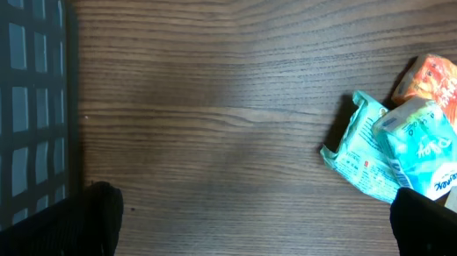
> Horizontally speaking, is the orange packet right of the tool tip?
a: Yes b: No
a
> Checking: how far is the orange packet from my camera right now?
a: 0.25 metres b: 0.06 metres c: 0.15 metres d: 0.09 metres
a
